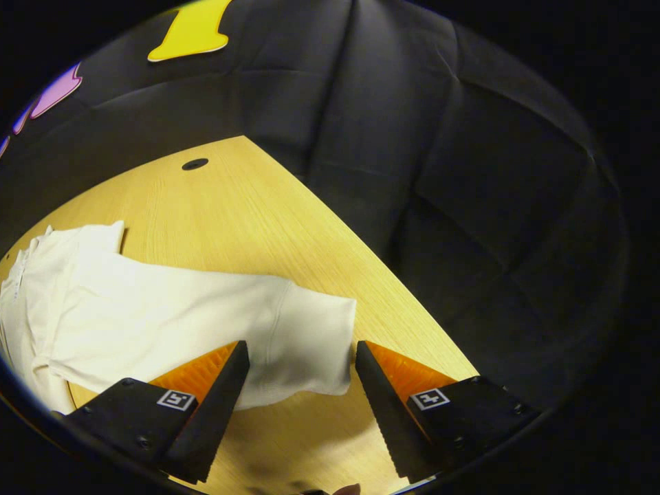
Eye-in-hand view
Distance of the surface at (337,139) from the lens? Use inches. 18.1 inches
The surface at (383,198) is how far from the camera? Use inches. 19.4 inches
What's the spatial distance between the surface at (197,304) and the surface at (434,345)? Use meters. 0.192 meters
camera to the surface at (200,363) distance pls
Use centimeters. 9.0 centimeters
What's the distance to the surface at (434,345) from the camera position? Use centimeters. 15.0 centimeters
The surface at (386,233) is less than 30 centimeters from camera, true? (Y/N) N
